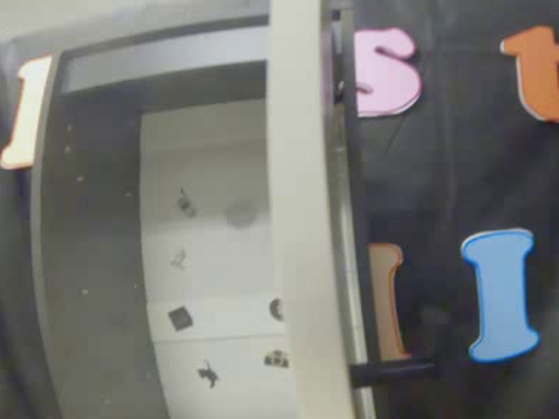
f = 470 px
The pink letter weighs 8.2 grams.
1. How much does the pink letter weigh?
The pink letter weighs 8.2 grams.
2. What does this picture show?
A dark-framed, box-like structure with a pale interior holding small dark shapes is seen close up, with colourful cut-out letters on a black surface around it.
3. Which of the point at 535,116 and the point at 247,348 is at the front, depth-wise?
The point at 247,348
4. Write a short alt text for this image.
Colourful letters on a black backdrop beside a dark frame with a pale bar across it.
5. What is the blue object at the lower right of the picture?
A cut-out letter I
